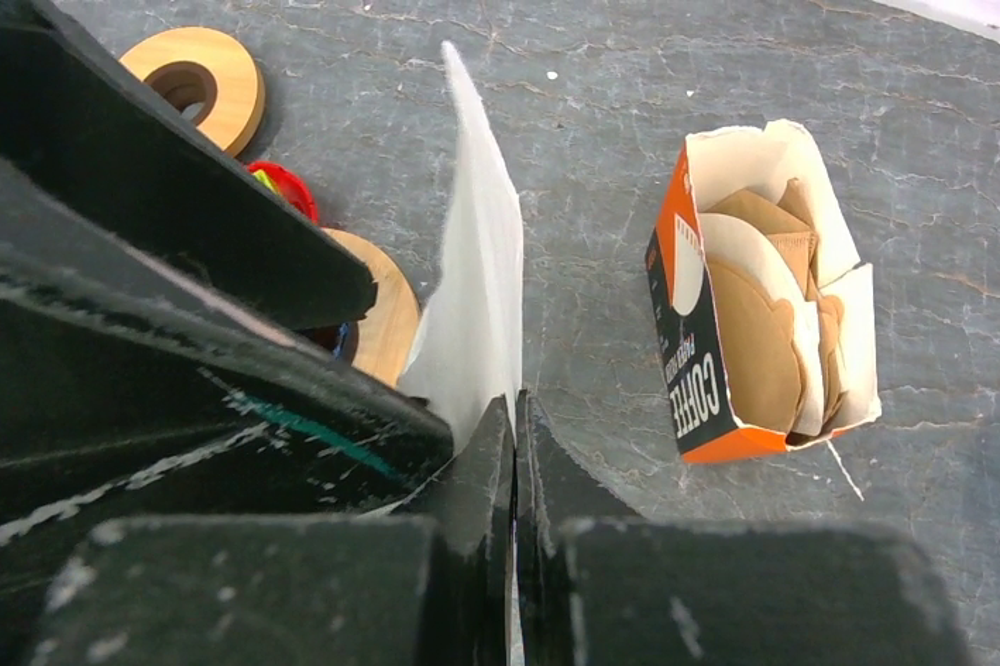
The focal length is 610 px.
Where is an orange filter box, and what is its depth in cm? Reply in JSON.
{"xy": [735, 158], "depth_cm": 29.7}
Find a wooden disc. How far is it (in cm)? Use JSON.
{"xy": [191, 62], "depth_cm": 43.4}
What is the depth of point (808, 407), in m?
0.256
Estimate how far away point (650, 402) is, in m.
0.372
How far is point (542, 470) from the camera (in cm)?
9.6
